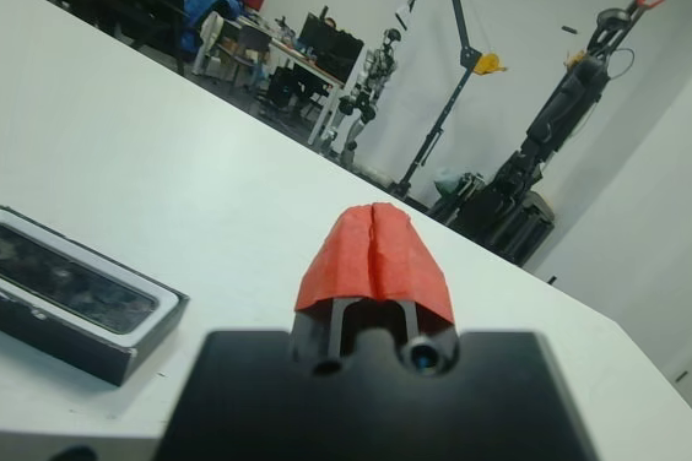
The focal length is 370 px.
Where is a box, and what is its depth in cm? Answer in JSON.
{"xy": [36, 285], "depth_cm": 15.4}
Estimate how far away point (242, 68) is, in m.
3.50
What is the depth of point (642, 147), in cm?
240.1
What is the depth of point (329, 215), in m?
0.45
